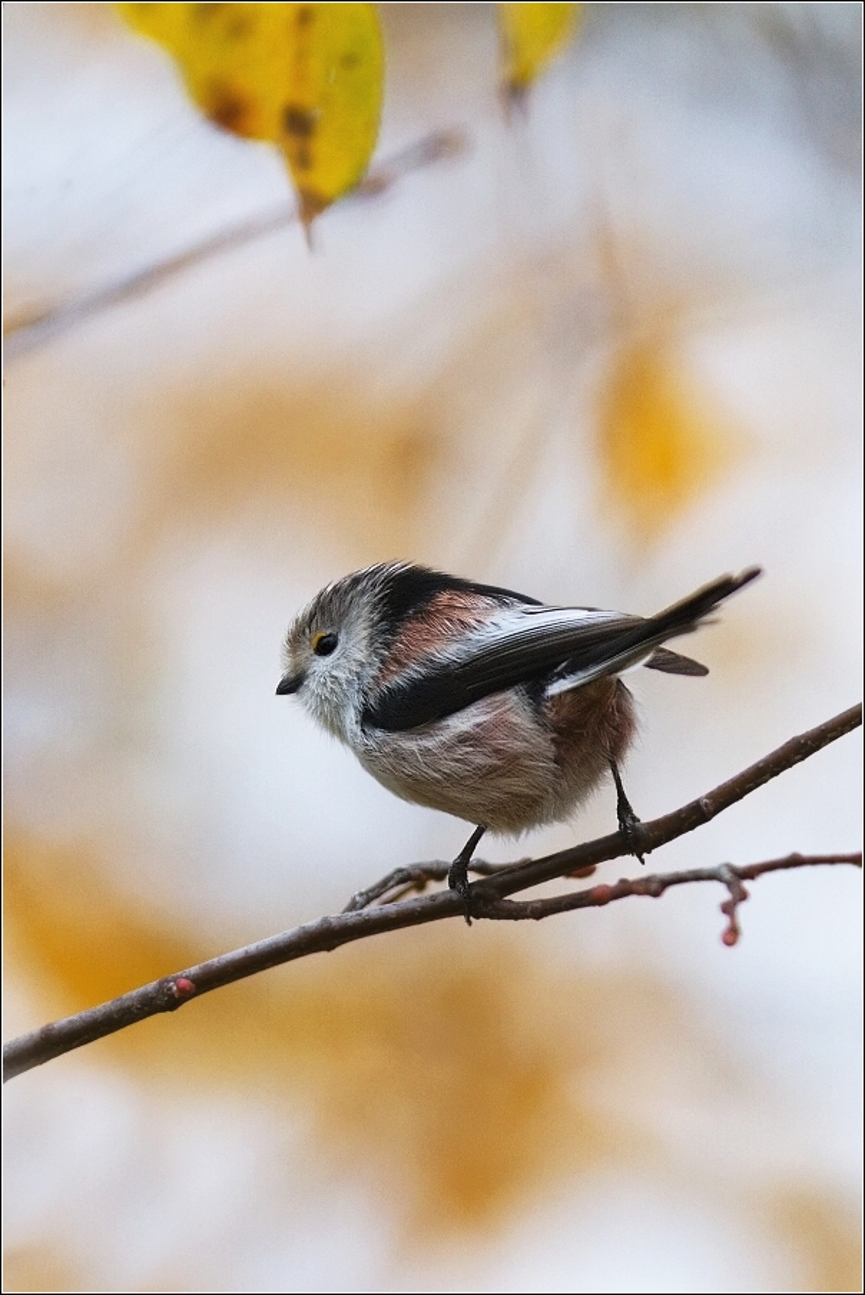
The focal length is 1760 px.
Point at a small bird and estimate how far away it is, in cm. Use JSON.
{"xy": [483, 691], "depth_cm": 31.5}
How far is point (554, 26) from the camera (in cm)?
28.9
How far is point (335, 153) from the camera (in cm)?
27.2
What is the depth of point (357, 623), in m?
0.341
